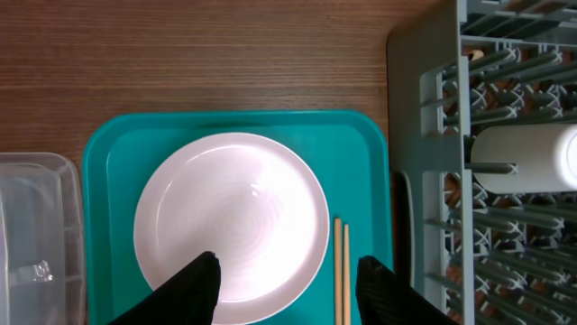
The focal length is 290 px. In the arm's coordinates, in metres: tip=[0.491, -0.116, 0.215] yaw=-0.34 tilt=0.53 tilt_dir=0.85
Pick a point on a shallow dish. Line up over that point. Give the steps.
Shallow dish: at (231, 218)
Where the gripper would land: (244, 201)
Error right in the image ≈ -0.012 m
Error up in the image ≈ -0.016 m
Image right, in the arm's axes = (cos(yaw), sin(yaw)) = (cos(-0.34), sin(-0.34)) = (0.943, -0.333)
Image up, in the arm's axes = (-sin(yaw), cos(yaw)) = (0.333, 0.943)
Move = error right × image right + error up × image up = -0.012 × (0.943, -0.333) + (-0.016) × (0.333, 0.943) = (-0.017, -0.011) m
Target = tip + move = (0.491, -0.116) + (-0.017, -0.011) = (0.474, -0.127) m
Length of the move = √((-0.017)² + (-0.011)²) = 0.02025 m
Lined up to begin with (within 0.02 m)? 0.02025 ≥ 0.02, so no
